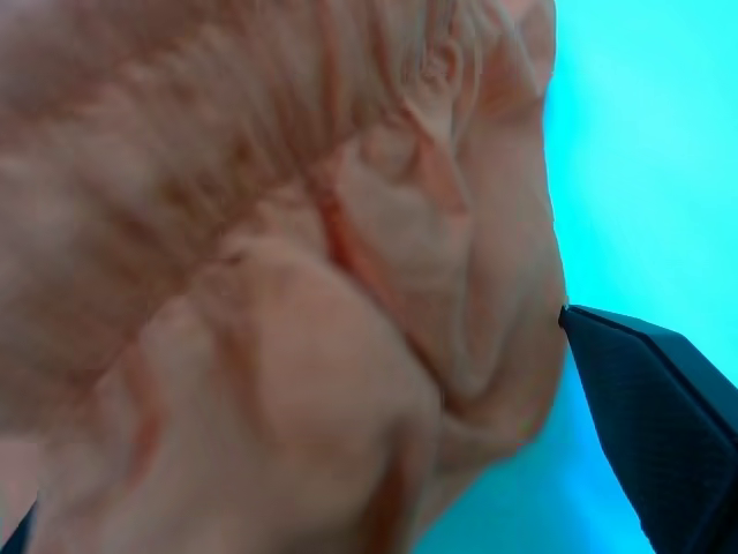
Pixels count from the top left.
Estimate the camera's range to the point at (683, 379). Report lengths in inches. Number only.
2.7
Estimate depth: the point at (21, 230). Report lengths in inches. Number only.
3.8
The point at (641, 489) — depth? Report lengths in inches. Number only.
2.8
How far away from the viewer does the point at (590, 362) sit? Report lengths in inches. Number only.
3.4
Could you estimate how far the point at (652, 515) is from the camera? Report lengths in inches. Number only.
2.7
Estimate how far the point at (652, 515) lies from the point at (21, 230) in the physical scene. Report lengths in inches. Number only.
5.1
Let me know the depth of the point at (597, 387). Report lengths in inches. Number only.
3.3
